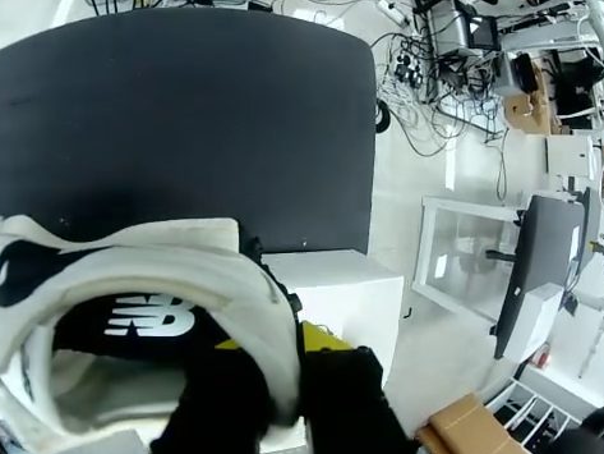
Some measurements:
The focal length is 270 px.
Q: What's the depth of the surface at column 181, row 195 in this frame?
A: 35.8 cm
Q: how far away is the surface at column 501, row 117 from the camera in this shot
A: 153.9 cm
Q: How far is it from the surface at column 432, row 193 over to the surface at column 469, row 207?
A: 36.2 cm
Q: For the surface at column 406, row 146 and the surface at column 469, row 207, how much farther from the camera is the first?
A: 22.8 cm
